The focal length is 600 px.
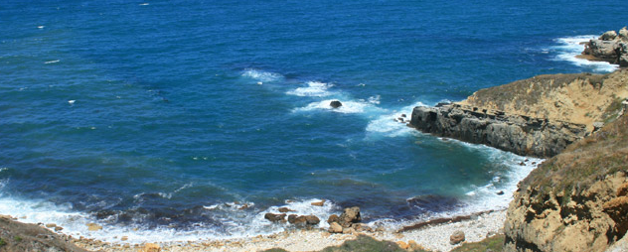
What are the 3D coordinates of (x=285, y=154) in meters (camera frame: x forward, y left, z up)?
(67.45, 3.19, -3.18)

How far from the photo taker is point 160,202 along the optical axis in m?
56.1

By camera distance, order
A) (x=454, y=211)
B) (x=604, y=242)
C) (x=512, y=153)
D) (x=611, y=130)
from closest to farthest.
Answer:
(x=604, y=242) → (x=611, y=130) → (x=454, y=211) → (x=512, y=153)

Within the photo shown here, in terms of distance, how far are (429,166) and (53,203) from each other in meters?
38.0

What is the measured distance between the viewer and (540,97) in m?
66.6

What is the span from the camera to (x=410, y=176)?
204 ft

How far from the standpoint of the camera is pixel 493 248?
3781 cm

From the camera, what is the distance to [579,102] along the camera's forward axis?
64.5 metres

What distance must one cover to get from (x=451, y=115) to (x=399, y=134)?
21.5 feet

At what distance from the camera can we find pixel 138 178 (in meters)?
61.0

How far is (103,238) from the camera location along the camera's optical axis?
49763mm

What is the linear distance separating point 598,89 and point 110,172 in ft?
170

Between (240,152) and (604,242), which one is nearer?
(604,242)

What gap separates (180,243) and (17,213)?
16.7m

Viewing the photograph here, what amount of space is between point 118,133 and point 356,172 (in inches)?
1175

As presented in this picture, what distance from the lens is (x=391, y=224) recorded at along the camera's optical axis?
173ft

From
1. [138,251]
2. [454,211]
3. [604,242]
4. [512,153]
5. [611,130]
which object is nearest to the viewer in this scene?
[604,242]

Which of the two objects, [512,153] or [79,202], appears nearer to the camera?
[79,202]

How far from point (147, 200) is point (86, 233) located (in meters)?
7.15

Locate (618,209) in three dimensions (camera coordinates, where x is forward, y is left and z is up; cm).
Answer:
(2160, -1080, -298)

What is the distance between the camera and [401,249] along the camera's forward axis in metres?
42.3

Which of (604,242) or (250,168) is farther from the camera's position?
(250,168)

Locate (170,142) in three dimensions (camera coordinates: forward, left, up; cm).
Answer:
(6993, 1680, -192)
